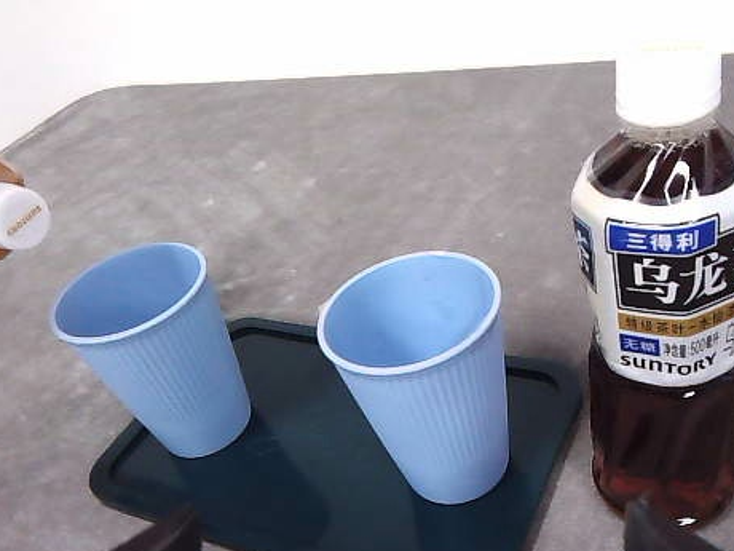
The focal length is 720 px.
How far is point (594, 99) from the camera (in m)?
0.65
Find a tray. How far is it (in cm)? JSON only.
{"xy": [308, 497], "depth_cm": 38.8}
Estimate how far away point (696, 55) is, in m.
0.21
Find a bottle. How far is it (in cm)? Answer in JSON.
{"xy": [666, 197], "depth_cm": 22.0}
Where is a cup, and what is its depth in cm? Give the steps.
Position in the image: (117, 294)
Edges: (98, 263), (248, 418)
Size in the image = sqrt((248 - 98)^2 + (418 - 263)^2) = 216 px
Actual size ≈ 12.2 cm
Distance = focal length * actual size / size in the image = 720 * 12.2 / 216 = 40.7 cm
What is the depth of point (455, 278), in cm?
33.9
